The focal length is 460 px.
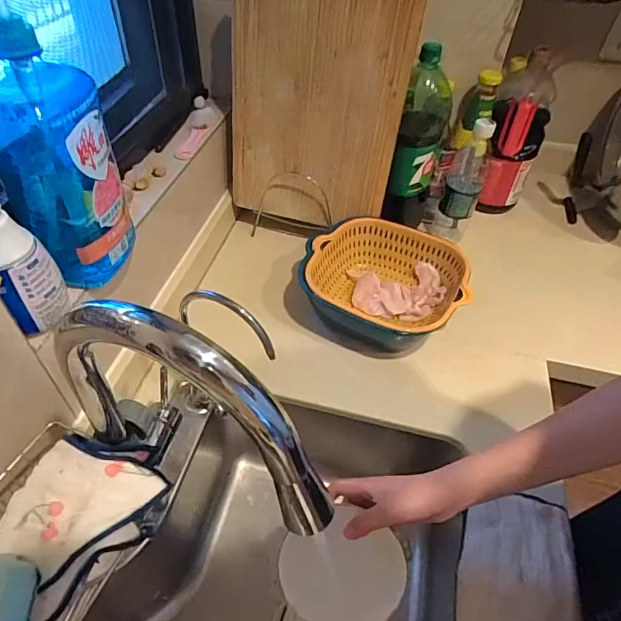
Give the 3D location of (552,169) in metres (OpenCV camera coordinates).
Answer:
(0.565, -0.332, 1.120)

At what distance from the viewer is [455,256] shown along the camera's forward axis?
75.3cm

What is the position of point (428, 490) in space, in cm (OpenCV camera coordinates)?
(11.2, 17.4, 44.7)

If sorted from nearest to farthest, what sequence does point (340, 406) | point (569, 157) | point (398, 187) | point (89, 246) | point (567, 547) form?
1. point (89, 246)
2. point (567, 547)
3. point (340, 406)
4. point (398, 187)
5. point (569, 157)

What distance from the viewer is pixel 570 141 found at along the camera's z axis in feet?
3.521

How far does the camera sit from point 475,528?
21.16 inches

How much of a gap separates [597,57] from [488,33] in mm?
306

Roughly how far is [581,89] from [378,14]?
0.586 m

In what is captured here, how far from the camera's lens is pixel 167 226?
950 mm

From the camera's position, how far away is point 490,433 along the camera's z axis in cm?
62.5

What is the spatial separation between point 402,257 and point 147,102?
56.7 cm

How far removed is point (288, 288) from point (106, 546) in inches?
20.45

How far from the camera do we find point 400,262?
0.817m

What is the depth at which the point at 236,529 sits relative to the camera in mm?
681

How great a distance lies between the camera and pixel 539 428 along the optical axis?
451 mm

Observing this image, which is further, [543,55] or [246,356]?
[543,55]

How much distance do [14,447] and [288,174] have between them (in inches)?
22.98

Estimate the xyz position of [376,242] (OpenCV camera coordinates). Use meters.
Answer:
(0.113, -0.119, 0.811)

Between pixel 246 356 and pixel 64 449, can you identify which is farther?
pixel 246 356

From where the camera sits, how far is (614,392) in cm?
43.5

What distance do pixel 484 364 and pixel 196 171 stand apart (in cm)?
60.2

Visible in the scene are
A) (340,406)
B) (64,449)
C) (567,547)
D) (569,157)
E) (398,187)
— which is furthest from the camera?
(569,157)
